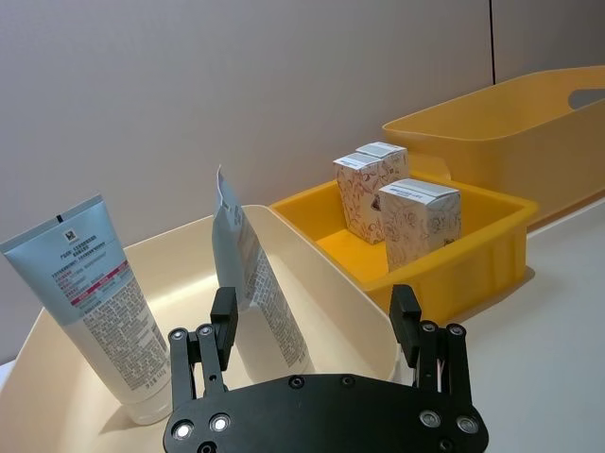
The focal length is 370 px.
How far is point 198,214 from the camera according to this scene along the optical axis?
0.466 metres

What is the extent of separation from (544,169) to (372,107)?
22.6cm

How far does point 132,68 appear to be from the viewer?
392mm

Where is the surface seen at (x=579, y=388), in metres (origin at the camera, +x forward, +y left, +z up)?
(0.235, -0.178, -0.102)

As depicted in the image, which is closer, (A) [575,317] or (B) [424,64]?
(A) [575,317]

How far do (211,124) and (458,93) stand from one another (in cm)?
36.3

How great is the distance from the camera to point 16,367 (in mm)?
278

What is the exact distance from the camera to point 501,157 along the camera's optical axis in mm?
347

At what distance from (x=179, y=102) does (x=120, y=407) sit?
0.315m

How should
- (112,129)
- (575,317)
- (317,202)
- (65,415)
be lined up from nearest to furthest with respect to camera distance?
1. (575,317)
2. (65,415)
3. (112,129)
4. (317,202)

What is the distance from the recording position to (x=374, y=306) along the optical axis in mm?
232

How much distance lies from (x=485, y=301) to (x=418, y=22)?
14.87 inches

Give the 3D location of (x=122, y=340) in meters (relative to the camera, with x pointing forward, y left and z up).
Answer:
(0.266, 0.129, -0.081)

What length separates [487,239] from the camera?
28.2cm

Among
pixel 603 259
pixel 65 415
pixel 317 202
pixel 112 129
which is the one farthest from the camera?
pixel 317 202

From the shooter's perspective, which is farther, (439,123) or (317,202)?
(439,123)

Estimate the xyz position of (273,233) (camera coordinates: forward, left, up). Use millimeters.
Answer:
(445, 34, -6)

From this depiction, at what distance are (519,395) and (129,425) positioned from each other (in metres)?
0.292

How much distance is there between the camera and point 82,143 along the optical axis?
39.8 centimetres

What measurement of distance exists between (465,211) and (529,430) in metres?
0.214

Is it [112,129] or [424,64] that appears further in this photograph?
[424,64]

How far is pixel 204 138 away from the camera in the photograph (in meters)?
0.441

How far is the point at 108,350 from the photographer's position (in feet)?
0.851
